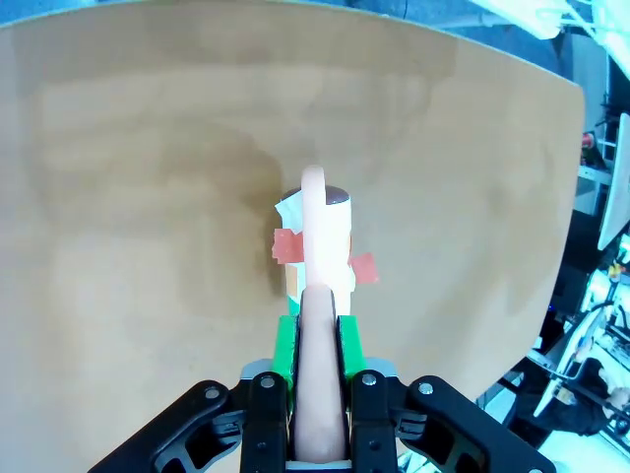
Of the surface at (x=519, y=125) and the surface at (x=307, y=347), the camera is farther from the surface at (x=519, y=125).
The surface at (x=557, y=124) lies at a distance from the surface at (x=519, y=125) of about 14.7 centimeters.
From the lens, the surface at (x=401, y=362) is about 38.9 centimeters away.
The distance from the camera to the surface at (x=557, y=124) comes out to 44.8 centimeters.
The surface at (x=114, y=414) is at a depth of 22.0 centimeters.
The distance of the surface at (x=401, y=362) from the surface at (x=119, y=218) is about 33.2 centimeters.
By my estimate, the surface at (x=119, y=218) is 18.8 centimeters from the camera.
